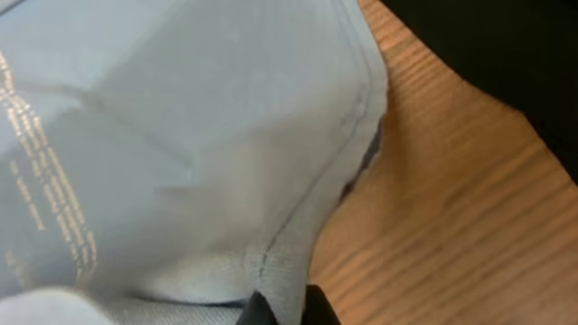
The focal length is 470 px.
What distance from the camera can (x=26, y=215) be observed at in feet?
0.944

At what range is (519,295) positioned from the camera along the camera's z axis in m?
0.282

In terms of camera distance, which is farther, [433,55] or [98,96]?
[98,96]

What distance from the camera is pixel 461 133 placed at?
0.911 feet

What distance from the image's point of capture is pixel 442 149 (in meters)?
0.281

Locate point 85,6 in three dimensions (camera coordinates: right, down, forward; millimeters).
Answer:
(-142, -109, 318)

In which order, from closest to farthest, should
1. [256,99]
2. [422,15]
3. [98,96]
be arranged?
[422,15] < [256,99] < [98,96]

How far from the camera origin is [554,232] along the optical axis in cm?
27.4

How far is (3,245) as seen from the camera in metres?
0.291

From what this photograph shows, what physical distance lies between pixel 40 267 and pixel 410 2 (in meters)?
0.276

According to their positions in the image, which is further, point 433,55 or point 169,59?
point 169,59

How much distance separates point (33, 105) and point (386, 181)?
0.834ft

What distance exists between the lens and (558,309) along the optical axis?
0.279m

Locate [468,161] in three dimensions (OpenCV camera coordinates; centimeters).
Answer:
(10.7, -0.1, 27.9)

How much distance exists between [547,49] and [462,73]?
4.6cm

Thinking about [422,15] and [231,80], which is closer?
[422,15]

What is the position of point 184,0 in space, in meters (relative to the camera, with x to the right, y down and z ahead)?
(-0.069, -0.107, 0.302)

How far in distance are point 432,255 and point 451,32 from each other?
135mm

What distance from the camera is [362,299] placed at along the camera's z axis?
302 mm

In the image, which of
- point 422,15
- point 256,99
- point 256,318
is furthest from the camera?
point 256,99

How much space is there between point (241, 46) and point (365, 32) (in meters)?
0.078

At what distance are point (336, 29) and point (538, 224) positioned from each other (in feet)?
0.546

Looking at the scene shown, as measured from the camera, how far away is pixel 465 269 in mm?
287
